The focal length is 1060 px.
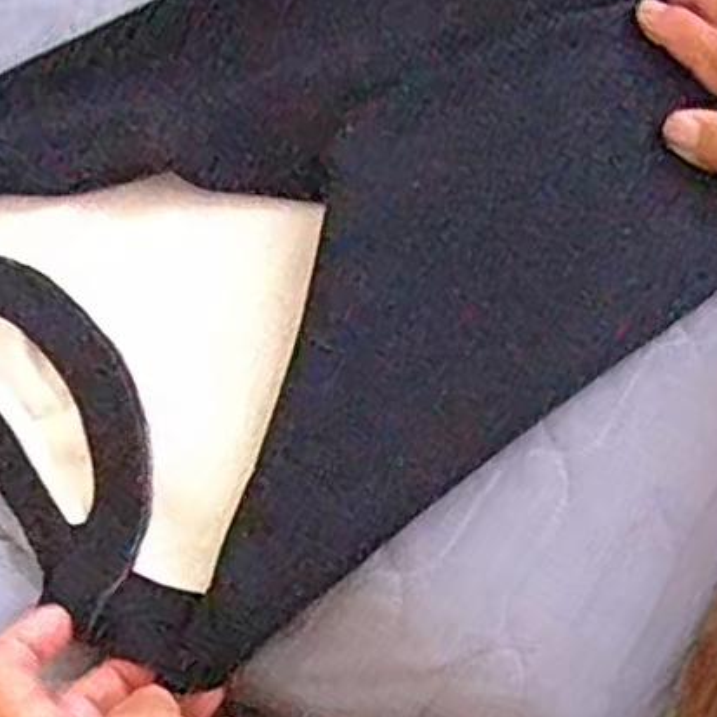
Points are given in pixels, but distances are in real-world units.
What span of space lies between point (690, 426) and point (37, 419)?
0.252 metres

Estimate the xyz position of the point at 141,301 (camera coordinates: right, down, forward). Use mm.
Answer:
(-84, -21, 426)

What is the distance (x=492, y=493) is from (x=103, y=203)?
197 millimetres

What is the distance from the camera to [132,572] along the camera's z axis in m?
0.391

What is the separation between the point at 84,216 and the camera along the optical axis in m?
0.444

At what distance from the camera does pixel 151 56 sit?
0.462 metres

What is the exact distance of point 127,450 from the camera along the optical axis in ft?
1.334

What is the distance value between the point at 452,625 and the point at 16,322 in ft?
0.681

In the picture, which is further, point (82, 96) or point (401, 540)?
point (82, 96)

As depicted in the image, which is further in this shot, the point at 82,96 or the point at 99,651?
the point at 82,96

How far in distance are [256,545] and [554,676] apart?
0.119 meters

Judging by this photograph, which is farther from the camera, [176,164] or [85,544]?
[176,164]

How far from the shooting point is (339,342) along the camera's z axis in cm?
41.4

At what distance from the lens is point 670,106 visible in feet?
1.520

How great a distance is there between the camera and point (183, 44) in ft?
1.530

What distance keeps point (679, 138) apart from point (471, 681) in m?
0.245

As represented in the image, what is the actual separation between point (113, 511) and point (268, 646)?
77 mm

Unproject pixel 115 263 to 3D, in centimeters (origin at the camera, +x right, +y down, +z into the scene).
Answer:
(-9.6, -3.7, 43.4)

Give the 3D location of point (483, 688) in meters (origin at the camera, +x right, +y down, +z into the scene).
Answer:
(0.045, 0.119, 0.370)

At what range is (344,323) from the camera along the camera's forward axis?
1.371ft

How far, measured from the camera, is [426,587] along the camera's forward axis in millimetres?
376
